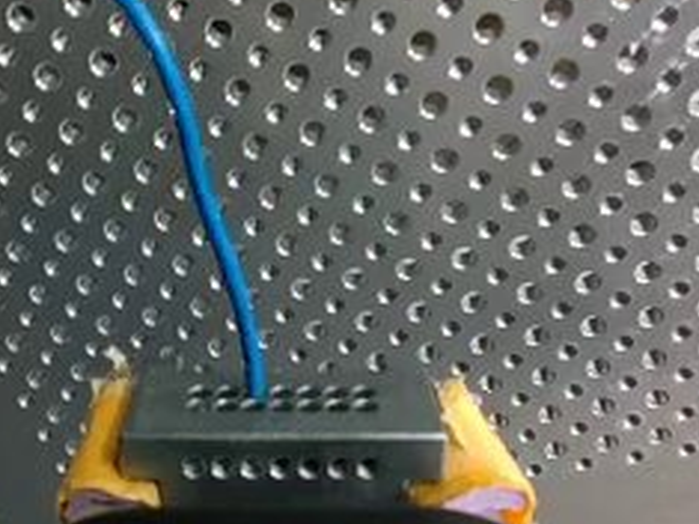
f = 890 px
depth of the grey metal connector at pixel (287,459) (cm): 11.2
the surface at (298,248) depth value (cm): 32.5
the surface at (441,501) depth (from camera) (cm): 11.2
the surface at (156,406) camera depth (cm): 11.6
farther from viewpoint the surface at (605,55) vs the surface at (501,272): surface at (501,272)
the surface at (572,90) depth estimate (cm): 29.2
the surface at (471,7) distance to camera (cm): 27.8
distance between the surface at (572,90) and the grey metal connector at pixel (287,459) (cm): 21.1
